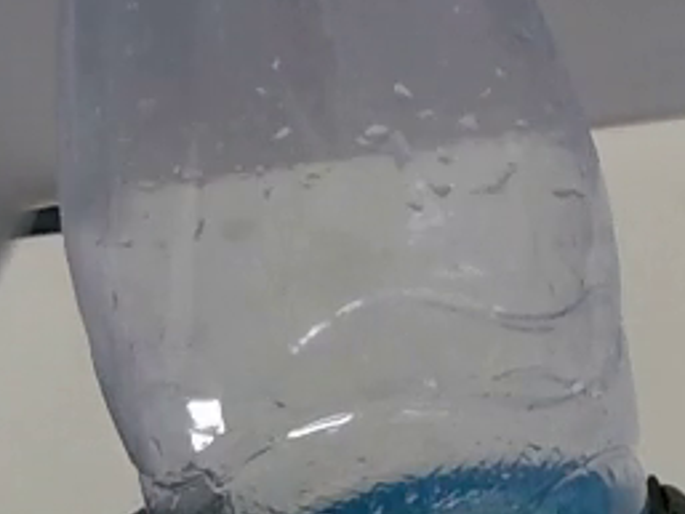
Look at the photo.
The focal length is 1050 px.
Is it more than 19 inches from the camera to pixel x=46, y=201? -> Yep
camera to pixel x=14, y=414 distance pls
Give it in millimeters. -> 835 millimeters
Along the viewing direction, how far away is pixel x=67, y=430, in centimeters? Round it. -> 79 centimeters
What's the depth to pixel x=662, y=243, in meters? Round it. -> 0.62 meters
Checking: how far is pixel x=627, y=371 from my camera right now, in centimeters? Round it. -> 55 centimeters
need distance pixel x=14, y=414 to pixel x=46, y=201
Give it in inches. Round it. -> 9 inches
